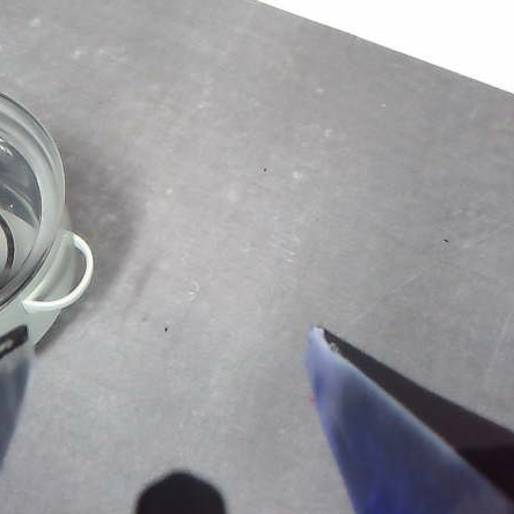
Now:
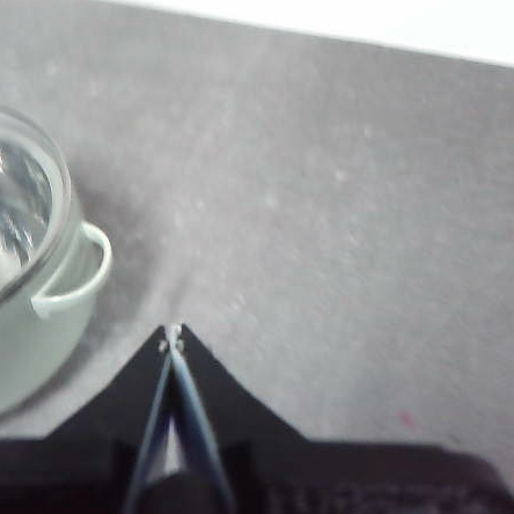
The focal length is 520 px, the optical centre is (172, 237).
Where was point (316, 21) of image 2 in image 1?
[300, 3]
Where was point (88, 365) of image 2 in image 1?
[62, 335]
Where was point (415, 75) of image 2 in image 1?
[380, 76]
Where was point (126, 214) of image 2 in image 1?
[102, 195]
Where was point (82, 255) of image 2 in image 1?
[66, 259]
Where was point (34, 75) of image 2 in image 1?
[18, 28]
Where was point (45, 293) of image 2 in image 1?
[35, 296]
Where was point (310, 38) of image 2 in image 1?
[292, 20]
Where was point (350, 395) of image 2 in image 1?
[273, 377]
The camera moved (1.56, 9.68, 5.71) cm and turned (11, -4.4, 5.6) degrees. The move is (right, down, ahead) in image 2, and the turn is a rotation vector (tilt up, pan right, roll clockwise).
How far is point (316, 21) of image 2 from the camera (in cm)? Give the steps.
Same point in image 1: (300, 3)
Lens distortion: small
Corrected for the turn = (300, 3) rotated by (-11, 4.4, -5.6) degrees = (315, 99)
Disparity in y = 99 - 21 = 78 px
Pixels from centre = 99 - 237 = -138 px
Depth = (focal length · move down - pixels from centre · move ahead) / disparity = (520 · 9.68 - (-138) · 5.71) / 78 = (5033.6 - (-787.98)) / 78 = 5821.58 / 78 = 74.6 cm
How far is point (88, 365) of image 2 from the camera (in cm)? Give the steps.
Same point in image 1: (62, 335)
Lens distortion: small
Corrected for the turn = (62, 335) rotated by (-11, 4.4, -5.6) degrees = (114, 451)
Disparity in y = 451 - 365 = 86 px
Pixels from centre = 451 - 237 = 214 px
Depth = (focal length · move down - pixels from centre · move ahead) / disparity = (520 · 9.68 - 214 · 5.71) / 86 = (5033.6 - 1221.94) / 86 = 3811.66 / 86 = 44.3 cm
